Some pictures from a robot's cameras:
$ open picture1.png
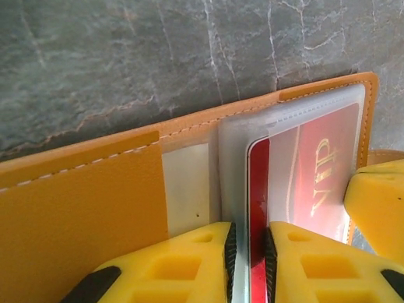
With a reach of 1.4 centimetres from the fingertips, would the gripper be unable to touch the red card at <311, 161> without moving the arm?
yes

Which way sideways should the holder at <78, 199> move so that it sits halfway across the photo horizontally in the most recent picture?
right

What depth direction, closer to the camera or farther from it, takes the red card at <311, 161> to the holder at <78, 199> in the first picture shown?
closer

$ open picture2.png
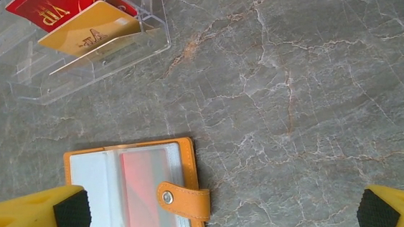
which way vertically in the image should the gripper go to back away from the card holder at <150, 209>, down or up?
up

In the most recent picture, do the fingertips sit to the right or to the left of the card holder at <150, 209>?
right

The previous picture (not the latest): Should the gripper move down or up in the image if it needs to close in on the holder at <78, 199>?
up

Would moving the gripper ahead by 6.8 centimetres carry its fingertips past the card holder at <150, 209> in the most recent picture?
no

